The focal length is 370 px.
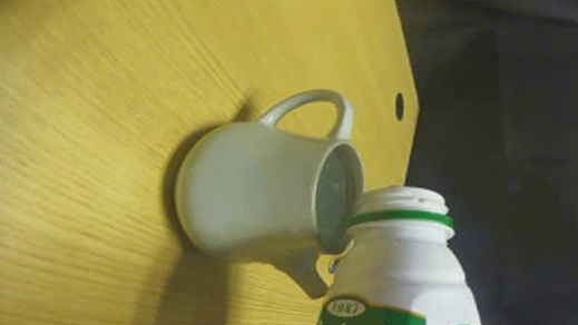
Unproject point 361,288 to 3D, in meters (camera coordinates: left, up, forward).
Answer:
(-0.021, -0.043, 0.102)

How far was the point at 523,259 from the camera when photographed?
576 millimetres

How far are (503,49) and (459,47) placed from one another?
0.340 ft

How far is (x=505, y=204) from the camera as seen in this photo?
0.63 m

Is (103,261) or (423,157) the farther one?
(423,157)

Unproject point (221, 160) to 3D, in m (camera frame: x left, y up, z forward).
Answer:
(0.028, 0.002, 0.152)

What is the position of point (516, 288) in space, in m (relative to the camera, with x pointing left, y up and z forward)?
(-0.437, -0.264, 0.569)

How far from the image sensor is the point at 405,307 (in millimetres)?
92

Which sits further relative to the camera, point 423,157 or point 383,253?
point 423,157

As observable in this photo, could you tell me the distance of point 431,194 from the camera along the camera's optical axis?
122mm

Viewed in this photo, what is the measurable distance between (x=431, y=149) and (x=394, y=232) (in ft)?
2.22

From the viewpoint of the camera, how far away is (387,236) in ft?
0.37

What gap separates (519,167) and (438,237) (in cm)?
67.0

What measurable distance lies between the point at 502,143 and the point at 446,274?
0.69 m

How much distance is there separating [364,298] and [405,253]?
2.2cm

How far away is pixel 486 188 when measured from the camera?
2.174ft

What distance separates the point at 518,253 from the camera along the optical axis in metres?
0.58

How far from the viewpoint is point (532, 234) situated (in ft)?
1.90

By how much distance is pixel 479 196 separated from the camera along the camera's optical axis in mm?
664

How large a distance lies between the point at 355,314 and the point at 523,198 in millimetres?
686
